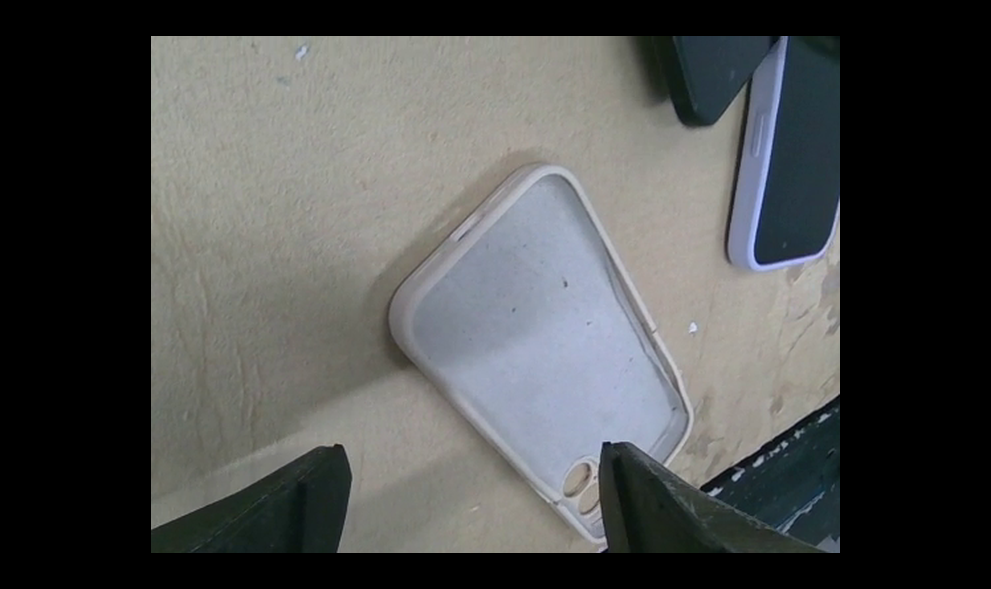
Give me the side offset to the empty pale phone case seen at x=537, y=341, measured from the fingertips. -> right 1.9 centimetres
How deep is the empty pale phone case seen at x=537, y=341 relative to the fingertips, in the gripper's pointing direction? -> approximately 5.9 centimetres
